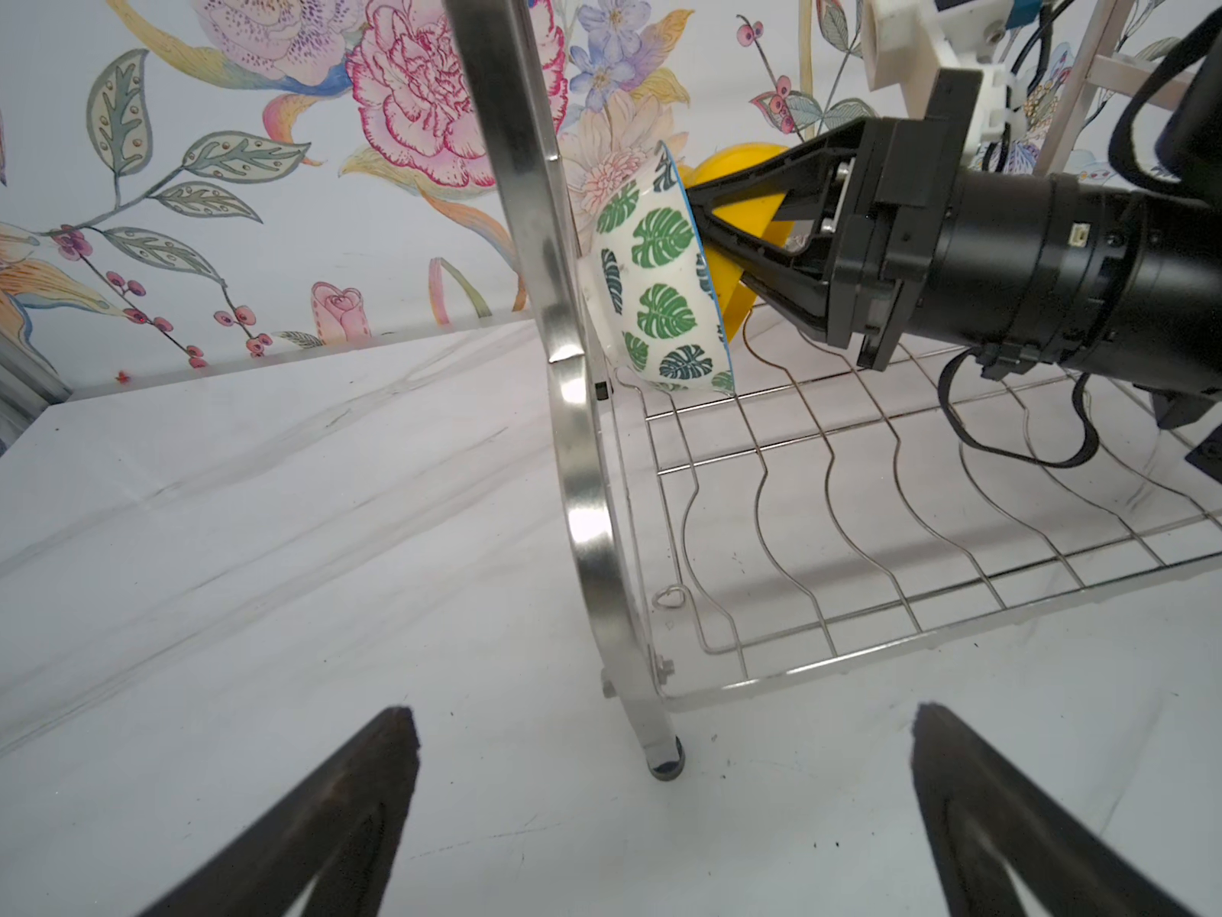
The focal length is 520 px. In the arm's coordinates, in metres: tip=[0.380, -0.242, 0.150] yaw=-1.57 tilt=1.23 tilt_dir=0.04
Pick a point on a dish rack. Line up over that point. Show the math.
Dish rack: at (796, 539)
Where the gripper would land: (695, 865)
Error right in the image ≈ 0.062 m
Error up in the image ≈ 0.132 m
Image right, in the arm's axes = (cos(yaw), sin(yaw)) = (cos(-1.57), sin(-1.57)) = (0.001, -1.000)
Image up, in the arm's axes = (-sin(yaw), cos(yaw)) = (1.000, 0.001)
Move = error right × image right + error up × image up = 0.062 × (0.001, -1.000) + 0.132 × (1.000, 0.001) = (0.132, -0.062) m
New position = tip + move = (0.380, -0.242) + (0.132, -0.062) = (0.512, -0.304) m
Length of the move = √(0.132² + (-0.062)²) = 0.146 m
Lined up before moving (within 0.02 m)? 0.146 ≥ 0.02, so no
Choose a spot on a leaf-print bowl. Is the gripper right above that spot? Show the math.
Leaf-print bowl: at (649, 294)
Where the gripper would land: (695, 865)
Error right in the image ≈ -0.006 m
Error up in the image ≈ 0.167 m
Image right, in the arm's axes = (cos(yaw), sin(yaw)) = (cos(-1.57), sin(-1.57)) = (0.001, -1.000)
Image up, in the arm's axes = (-sin(yaw), cos(yaw)) = (1.000, 0.001)
Move = error right × image right + error up × image up = -0.006 × (0.001, -1.000) + 0.167 × (1.000, 0.001) = (0.167, 0.006) m
New position = tip + move = (0.380, -0.242) + (0.167, 0.006) = (0.547, -0.236) m
Length of the move = √(0.167² + 0.006²) = 0.167 m
Lined up (within 0.02 m)? 0.167 ≥ 0.02, so no
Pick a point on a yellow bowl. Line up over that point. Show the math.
Yellow bowl: at (751, 215)
Where the gripper would land: (695, 865)
Error right in the image ≈ 0.039 m
Error up in the image ≈ 0.192 m
Image right, in the arm's axes = (cos(yaw), sin(yaw)) = (cos(-1.57), sin(-1.57)) = (0.001, -1.000)
Image up, in the arm's axes = (-sin(yaw), cos(yaw)) = (1.000, 0.001)
Move = error right × image right + error up × image up = 0.039 × (0.001, -1.000) + 0.192 × (1.000, 0.001) = (0.192, -0.039) m
New position = tip + move = (0.380, -0.242) + (0.192, -0.039) = (0.572, -0.281) m
Length of the move = √(0.192² + (-0.039)²) = 0.196 m
Lined up before moving (within 0.02 m)? 0.196 ≥ 0.02, so no
